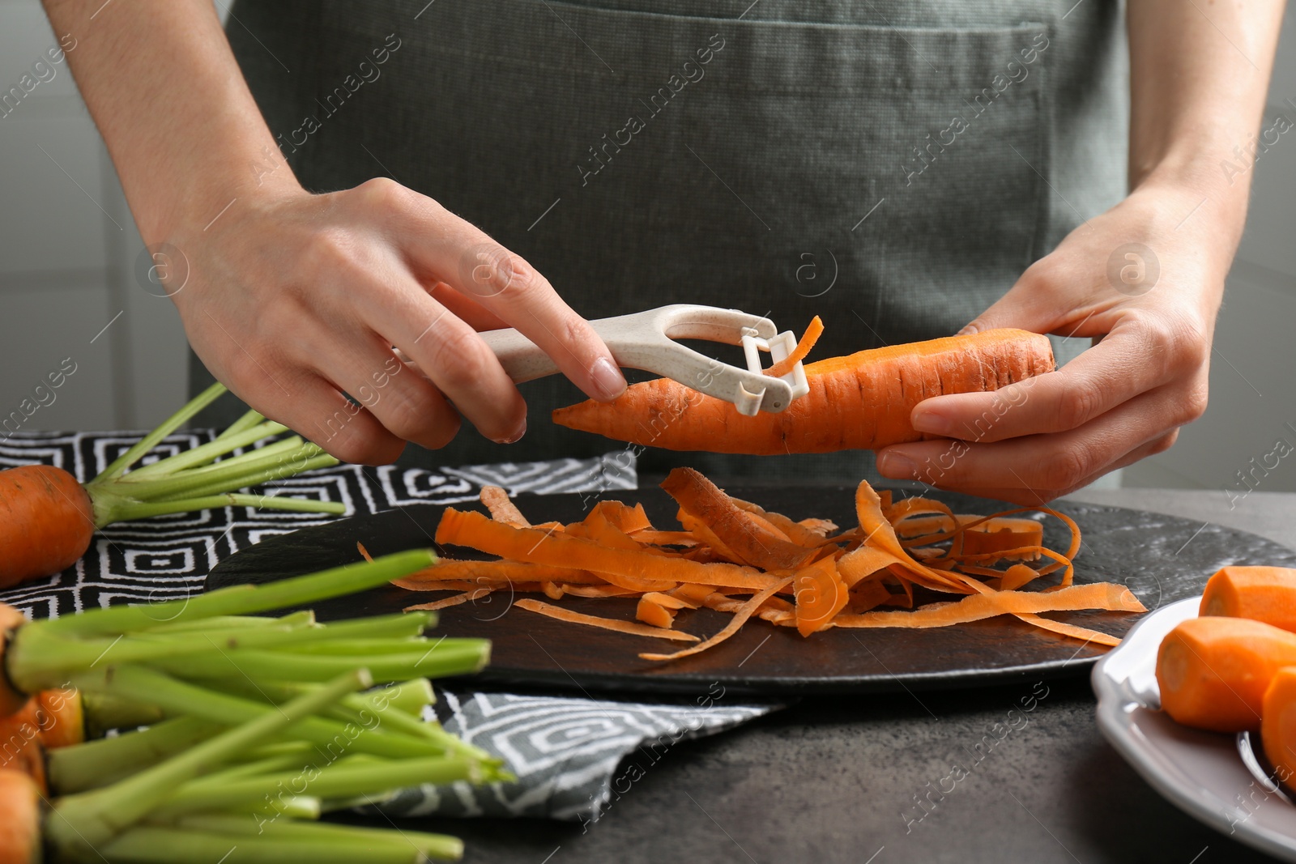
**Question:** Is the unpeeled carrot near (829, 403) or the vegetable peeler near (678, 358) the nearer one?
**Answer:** I'd say the vegetable peeler.

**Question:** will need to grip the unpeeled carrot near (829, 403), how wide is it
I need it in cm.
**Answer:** Best guess: 3.3 centimeters.

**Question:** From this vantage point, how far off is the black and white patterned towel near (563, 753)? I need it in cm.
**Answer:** Its depth is about 44.3 centimeters.

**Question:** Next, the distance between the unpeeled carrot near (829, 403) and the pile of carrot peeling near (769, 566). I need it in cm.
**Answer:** Around 7.1 centimeters, point to point.

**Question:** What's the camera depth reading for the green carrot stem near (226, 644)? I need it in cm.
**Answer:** 40.0 centimeters or so.

